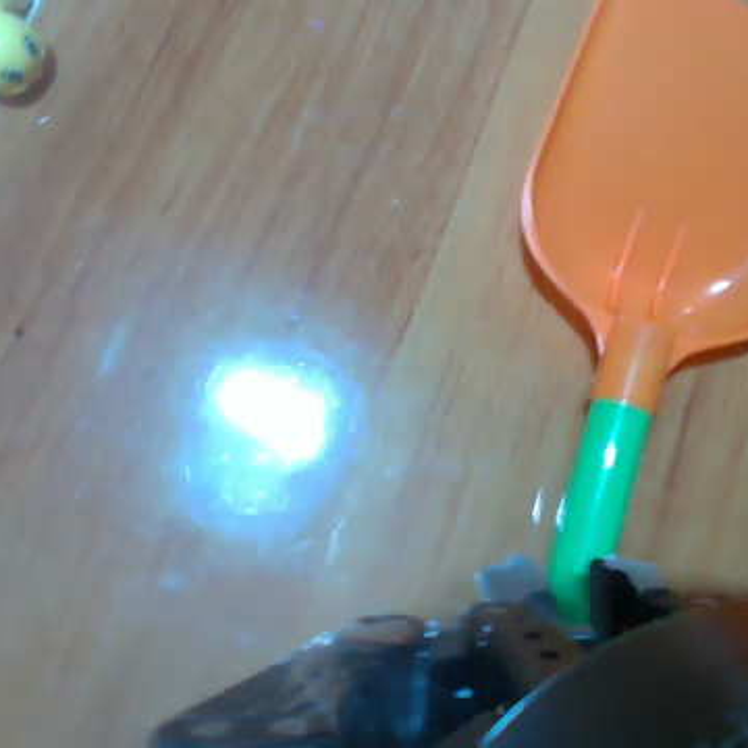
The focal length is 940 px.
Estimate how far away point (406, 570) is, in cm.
31.3
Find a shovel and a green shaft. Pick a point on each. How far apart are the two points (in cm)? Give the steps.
Shovel: at (688, 183), depth ≈ 31.7 cm
Green shaft: at (595, 505), depth ≈ 28.7 cm
Gap in the image plane ≈ 11.1 cm
Depth gap = 31.7 - 28.7 = 3.0 cm
Total distance = √(gap in the image plane² + depth gap²) = √(11.1² + 3.0²) = 11.5 cm
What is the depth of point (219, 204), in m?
0.330
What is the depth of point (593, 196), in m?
0.317
